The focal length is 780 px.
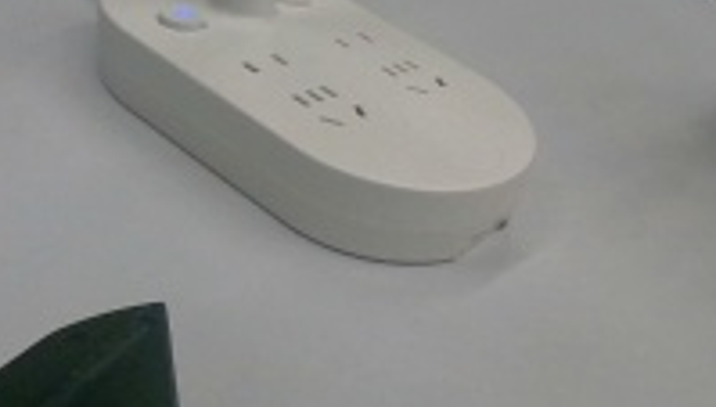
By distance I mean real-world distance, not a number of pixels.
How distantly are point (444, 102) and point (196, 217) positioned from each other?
0.095 metres

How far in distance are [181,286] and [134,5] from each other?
0.119 m

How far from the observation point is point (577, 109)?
37.1 centimetres

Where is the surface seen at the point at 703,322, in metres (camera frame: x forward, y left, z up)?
(0.256, -0.121, -0.041)

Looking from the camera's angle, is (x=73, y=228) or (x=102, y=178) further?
(x=102, y=178)

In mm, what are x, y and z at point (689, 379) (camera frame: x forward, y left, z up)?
(232, -105, -56)

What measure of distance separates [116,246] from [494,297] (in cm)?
11.5

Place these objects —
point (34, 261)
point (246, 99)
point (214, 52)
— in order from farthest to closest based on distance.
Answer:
point (214, 52), point (246, 99), point (34, 261)

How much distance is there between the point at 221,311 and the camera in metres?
0.226

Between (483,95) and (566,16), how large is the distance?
201 mm

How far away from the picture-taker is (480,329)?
23.7 cm

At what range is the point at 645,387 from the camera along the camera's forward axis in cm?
22.7

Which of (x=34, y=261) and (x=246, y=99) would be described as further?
(x=246, y=99)

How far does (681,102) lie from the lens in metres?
0.402

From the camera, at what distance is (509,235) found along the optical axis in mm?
278

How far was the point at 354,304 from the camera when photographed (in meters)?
0.237

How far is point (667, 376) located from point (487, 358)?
6.0 cm

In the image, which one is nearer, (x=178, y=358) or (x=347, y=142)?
(x=178, y=358)

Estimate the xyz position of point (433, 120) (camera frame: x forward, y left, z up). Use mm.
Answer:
(271, -27, 28)

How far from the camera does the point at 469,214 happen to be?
9.71 inches

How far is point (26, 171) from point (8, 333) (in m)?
0.070

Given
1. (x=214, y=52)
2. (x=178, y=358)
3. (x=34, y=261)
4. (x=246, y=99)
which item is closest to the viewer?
(x=178, y=358)

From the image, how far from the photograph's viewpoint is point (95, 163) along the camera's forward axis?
27.1 centimetres
